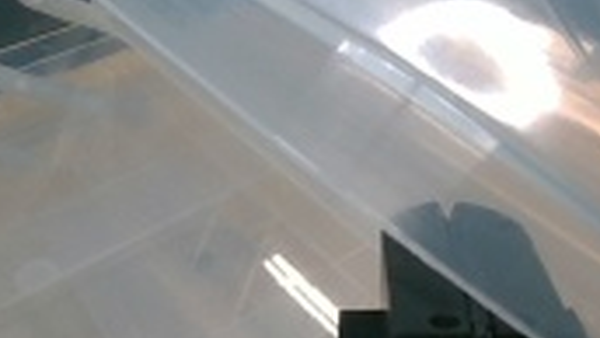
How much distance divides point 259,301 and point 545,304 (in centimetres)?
28.9

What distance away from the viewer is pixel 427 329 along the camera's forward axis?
0.262 feet

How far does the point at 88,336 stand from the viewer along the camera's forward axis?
36.2cm

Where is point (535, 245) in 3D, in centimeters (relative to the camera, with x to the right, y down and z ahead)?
(2.8, 0.9, 8.6)

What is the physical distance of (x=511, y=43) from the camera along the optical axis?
9.8cm

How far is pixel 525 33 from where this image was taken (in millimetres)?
99

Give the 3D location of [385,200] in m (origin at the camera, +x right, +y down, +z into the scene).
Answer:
(0.011, 0.004, 0.091)

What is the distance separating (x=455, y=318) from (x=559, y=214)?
0.02 m

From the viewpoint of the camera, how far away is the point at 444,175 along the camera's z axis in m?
0.09

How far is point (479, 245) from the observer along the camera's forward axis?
87 mm

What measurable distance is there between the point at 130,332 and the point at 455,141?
29.7 centimetres

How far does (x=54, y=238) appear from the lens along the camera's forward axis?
0.41 m

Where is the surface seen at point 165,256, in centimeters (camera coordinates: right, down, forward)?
(-6.7, 4.5, 39.4)

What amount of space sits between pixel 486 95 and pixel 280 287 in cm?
28.4

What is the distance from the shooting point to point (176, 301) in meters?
0.37

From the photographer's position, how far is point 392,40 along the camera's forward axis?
10.1 cm
